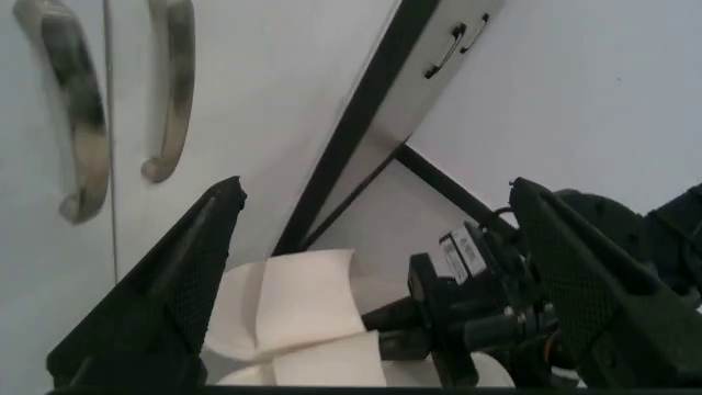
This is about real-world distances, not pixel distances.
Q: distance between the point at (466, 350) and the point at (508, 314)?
approximately 41 mm
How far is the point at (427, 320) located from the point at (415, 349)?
approximately 29 mm
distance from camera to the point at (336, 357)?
approximately 270 mm
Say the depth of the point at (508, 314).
approximately 251 mm
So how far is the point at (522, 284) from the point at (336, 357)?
approximately 147 mm
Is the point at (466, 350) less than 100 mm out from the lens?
no
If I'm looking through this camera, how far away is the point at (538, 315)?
approximately 245 mm
